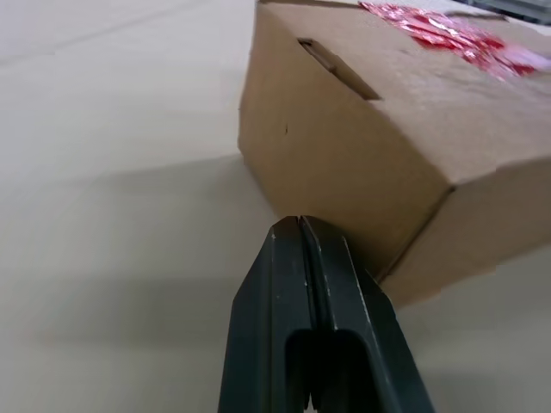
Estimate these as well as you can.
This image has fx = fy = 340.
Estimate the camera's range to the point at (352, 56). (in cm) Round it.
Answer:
Somewhere near 9 cm.
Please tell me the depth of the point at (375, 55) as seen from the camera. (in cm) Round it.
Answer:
9 cm.
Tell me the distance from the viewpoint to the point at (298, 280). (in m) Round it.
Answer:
I'd estimate 0.06 m.
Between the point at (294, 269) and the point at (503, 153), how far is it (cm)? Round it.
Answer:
It comes to 5 cm.
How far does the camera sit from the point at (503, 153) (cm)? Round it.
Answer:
Approximately 7 cm.
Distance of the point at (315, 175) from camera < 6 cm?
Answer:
No.
